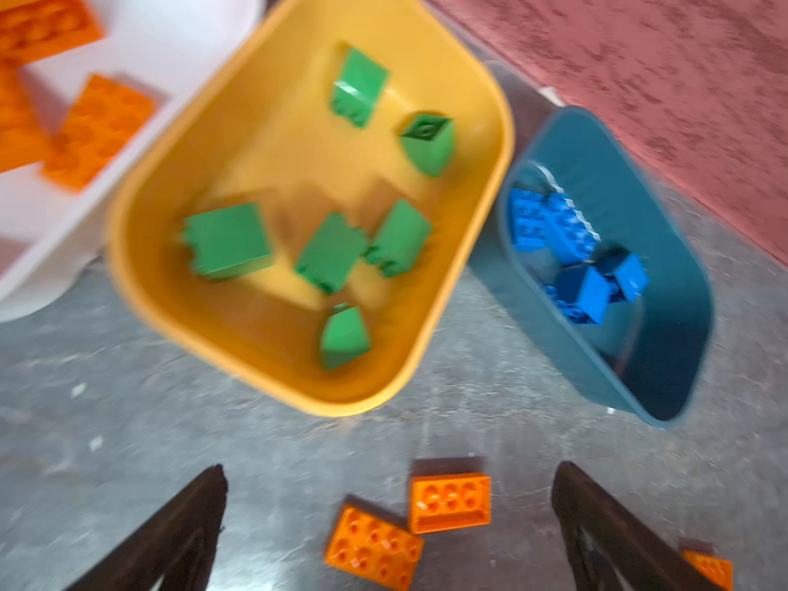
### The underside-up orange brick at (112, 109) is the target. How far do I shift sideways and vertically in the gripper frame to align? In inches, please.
The alignment correction needed for the underside-up orange brick at (112, 109) in the end effector's frame is 6.0 inches to the left and 3.6 inches up.

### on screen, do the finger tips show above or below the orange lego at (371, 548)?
In the 2D image, the finger tips are above the orange lego at (371, 548).

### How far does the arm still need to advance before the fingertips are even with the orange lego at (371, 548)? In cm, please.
Estimated 6.6 centimeters.

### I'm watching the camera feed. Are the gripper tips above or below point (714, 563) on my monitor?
In the image, the gripper tips are above point (714, 563).

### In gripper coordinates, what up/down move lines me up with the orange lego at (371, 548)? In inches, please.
In the gripper's frame, the vertical correction needed to align with the orange lego at (371, 548) is 6.1 inches down.

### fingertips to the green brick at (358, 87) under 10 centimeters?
nope

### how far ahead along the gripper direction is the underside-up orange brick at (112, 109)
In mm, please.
About 149 millimeters.

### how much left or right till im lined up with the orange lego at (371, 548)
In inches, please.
Roughly 0.4 inches to the left for the orange lego at (371, 548).

